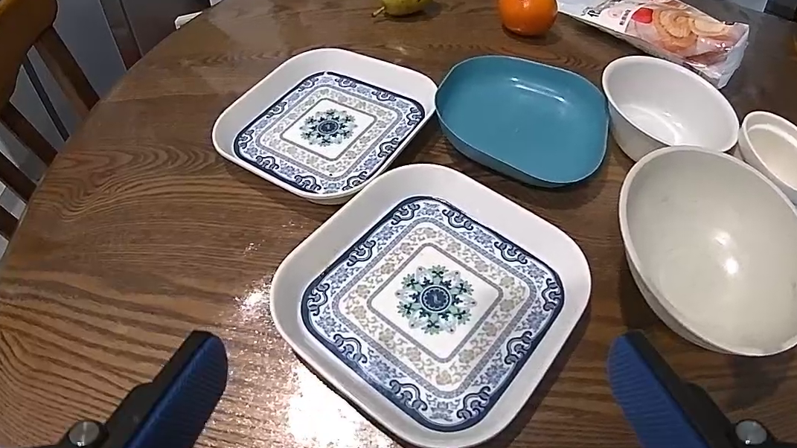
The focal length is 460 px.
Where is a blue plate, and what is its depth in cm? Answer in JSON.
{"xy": [530, 120], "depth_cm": 34.5}
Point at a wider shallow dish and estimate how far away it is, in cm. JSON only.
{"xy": [328, 120], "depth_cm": 34.7}
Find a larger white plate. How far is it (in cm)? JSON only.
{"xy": [431, 301], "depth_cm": 24.9}
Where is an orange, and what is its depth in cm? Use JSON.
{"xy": [526, 5], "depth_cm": 40.8}
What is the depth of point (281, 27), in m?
0.46
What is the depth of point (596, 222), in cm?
28.8
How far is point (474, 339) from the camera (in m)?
0.23
